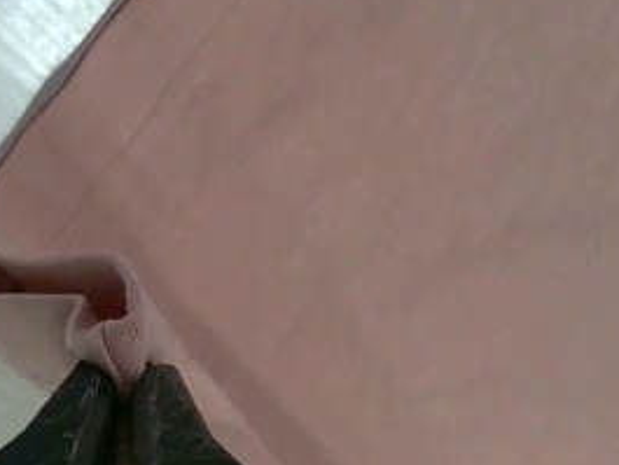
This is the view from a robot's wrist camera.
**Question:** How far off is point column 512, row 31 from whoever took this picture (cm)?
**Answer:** 26.7 cm

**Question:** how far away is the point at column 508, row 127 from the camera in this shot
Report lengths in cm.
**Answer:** 27.3 cm

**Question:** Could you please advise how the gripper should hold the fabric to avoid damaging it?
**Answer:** Gently, without pulling hard.

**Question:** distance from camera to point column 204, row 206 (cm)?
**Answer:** 22.0 cm

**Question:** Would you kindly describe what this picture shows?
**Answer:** A close-up view shows two dark gripper fingers pinching a fold at the edge of a pinkish cloth, with a pale surface visible in the corner.

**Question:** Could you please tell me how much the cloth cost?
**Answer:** Sorry, the photo can't tell me that.

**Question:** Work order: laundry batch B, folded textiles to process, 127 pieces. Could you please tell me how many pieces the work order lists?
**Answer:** 127 pieces.

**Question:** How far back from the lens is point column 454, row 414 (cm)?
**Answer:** 28.5 cm

